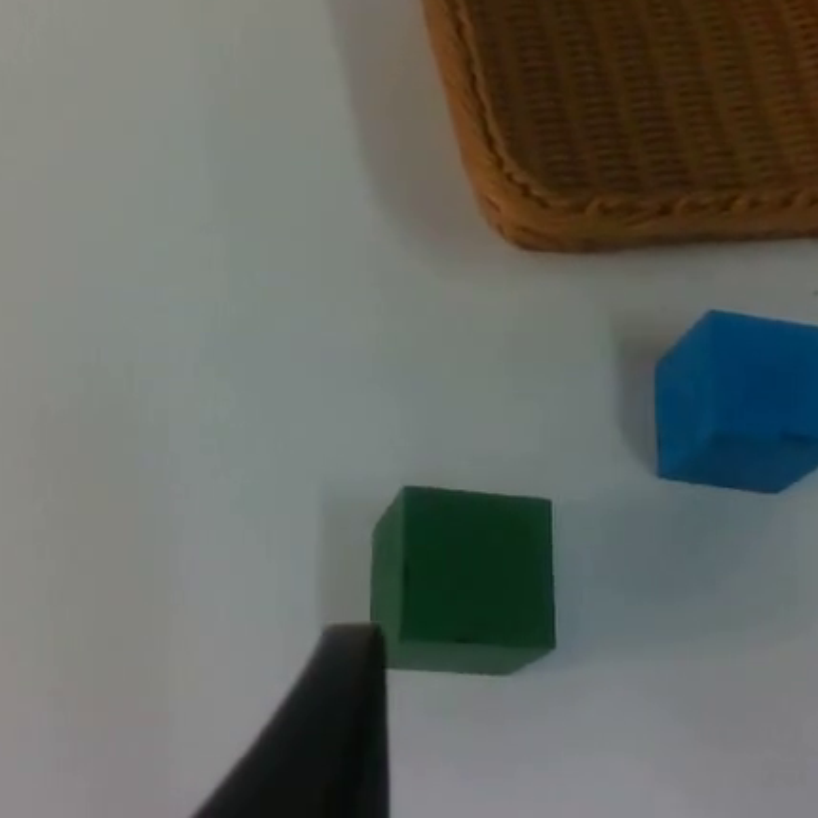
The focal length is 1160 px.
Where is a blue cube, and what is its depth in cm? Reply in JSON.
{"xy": [748, 397], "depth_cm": 41.1}
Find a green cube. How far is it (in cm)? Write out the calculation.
Position in the image: (464, 576)
Edges: (371, 580), (553, 580)
Size in pixels = 553 - 371 = 182 px
Real size: about 6.1 cm
Depth = focal length * real size / size in pixels = 1160 * 6.1 / 182 = 38.9 cm
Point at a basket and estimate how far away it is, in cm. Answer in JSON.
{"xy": [564, 213], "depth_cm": 40.7}
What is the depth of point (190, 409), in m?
0.41
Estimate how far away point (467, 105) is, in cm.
41.6
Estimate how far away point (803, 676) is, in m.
0.42
